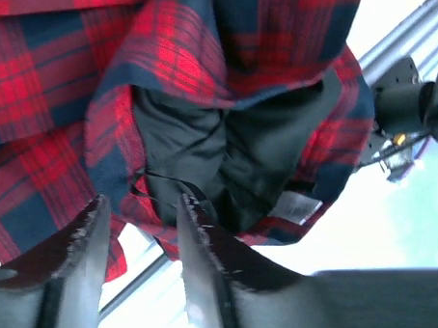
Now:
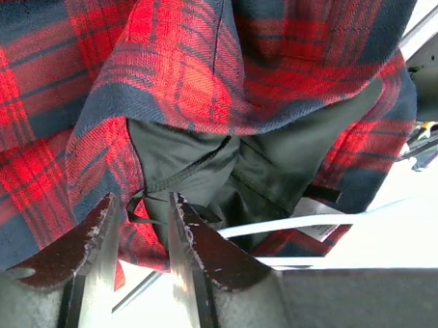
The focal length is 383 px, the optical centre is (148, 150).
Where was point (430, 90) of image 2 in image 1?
[394, 104]
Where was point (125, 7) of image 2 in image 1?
[130, 21]
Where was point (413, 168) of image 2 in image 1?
[388, 179]
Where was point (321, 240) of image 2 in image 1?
[300, 224]
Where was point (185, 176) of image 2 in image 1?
[179, 157]
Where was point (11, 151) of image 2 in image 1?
[32, 139]
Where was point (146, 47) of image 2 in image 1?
[148, 40]
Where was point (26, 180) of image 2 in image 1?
[44, 164]
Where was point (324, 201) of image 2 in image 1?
[302, 192]
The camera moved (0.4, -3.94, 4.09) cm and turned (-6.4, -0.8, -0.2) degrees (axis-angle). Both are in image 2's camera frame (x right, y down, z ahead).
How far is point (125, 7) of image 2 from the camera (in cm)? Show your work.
Match in image 1: (130, 21)
Lens distortion: small
Without the rotation = (130, 21) rotated by (6.4, 0.8, 0.2) degrees = (135, -29)
Shift in y = -29 − 7 = -36 px
Pixels from centre = -29 − 150 = -179 px
Depth = (focal length × move down − pixels from centre × move ahead) / shift = (383 × (-3.94) − (-179) × 4.09) / (-36) = (-1509.02 − (-732.11)) / (-36) = -776.91 / (-36) = 21.6 cm
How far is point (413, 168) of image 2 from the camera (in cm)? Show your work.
Match in image 1: (388, 179)
Lens distortion: small
Without the rotation = (388, 179) rotated by (6.4, 0.8, 0.2) degrees = (395, 137)
Shift in y = 137 − 168 = -31 px
Pixels from centre = 137 − 150 = -13 px
Depth = (focal length × move down − pixels from centre × move ahead) / shift = (383 × (-3.94) − (-13) × 4.09) / (-31) = (-1509.02 − (-53.17)) / (-31) = -1455.85 / (-31) = 47.0 cm
